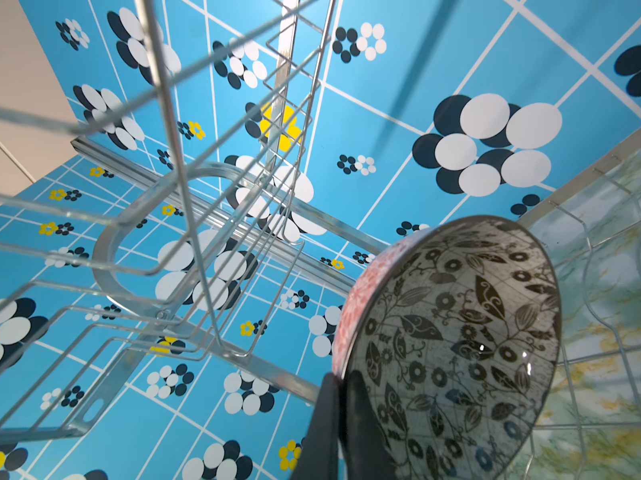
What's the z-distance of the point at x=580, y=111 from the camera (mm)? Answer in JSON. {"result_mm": 284}
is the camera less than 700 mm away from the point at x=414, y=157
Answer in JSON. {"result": true}
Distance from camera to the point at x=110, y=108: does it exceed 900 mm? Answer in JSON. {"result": false}
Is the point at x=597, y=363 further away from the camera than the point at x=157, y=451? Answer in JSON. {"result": false}
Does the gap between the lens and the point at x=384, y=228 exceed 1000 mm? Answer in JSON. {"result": false}
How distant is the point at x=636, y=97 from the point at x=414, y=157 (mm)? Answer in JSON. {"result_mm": 232}
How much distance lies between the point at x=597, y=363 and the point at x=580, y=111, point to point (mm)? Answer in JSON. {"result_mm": 249}
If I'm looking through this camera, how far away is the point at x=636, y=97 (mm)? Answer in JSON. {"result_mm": 259}
